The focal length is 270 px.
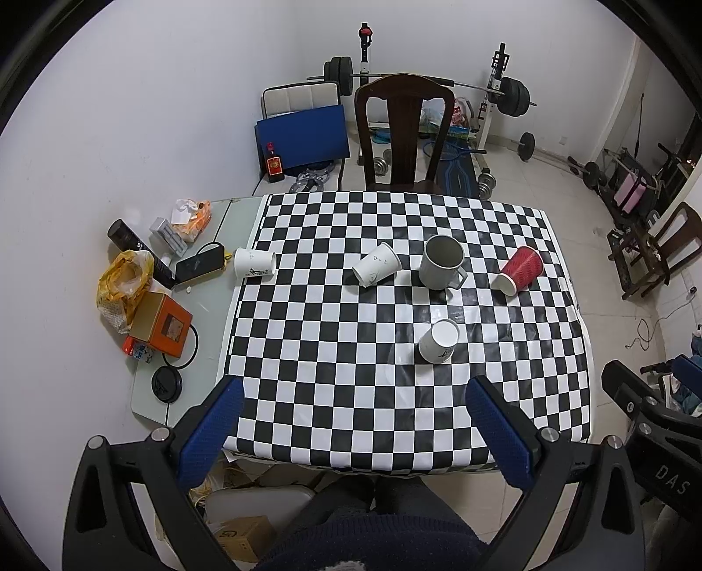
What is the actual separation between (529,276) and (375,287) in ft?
1.14

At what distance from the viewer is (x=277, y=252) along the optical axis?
2.048ft

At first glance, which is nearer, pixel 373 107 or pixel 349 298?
pixel 349 298

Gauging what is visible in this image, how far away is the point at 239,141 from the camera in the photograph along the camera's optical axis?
36.29 inches

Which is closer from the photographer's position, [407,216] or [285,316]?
[285,316]

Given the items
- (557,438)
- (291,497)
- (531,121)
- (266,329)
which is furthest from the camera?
(531,121)

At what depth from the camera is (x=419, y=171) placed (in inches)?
65.03

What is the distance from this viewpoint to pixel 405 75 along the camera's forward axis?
0.75 m

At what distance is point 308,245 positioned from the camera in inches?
24.70

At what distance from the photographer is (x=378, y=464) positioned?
410 millimetres

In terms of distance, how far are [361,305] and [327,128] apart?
3.218 ft

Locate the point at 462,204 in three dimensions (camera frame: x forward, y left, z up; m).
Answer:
(0.670, -0.303, 0.255)

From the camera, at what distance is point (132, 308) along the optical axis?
1.451ft

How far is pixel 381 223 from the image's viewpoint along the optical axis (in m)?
0.65

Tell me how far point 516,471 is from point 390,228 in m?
0.62

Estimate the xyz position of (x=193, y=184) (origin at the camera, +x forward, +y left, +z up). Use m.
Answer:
(0.701, 0.509, 0.358)

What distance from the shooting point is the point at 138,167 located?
0.45 meters

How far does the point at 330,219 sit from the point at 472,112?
1.99m

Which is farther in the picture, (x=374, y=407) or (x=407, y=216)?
(x=407, y=216)

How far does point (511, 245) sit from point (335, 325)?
0.49 meters

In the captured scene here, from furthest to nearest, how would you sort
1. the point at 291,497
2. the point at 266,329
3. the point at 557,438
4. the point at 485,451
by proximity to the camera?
the point at 291,497, the point at 266,329, the point at 485,451, the point at 557,438

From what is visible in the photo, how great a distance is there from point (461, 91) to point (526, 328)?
2.09 meters

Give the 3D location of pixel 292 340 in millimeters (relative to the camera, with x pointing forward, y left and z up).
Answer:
(524, 119, -88)
